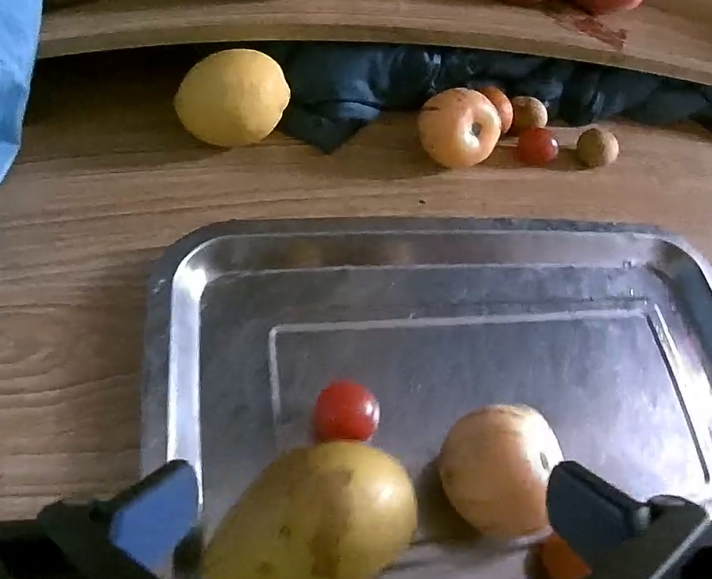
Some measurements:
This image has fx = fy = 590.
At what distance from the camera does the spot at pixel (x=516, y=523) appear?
186 mm or so.
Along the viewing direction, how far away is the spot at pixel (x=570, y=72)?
I'd estimate 368 mm.
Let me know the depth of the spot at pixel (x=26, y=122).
331 mm or so.
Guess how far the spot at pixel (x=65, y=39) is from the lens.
282 mm from the camera.
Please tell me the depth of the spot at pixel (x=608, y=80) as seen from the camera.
Approximately 369 mm.
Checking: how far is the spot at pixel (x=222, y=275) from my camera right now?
That's 274 mm.
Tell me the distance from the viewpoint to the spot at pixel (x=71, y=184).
The camera is 303 mm from the spot at pixel (x=71, y=184).
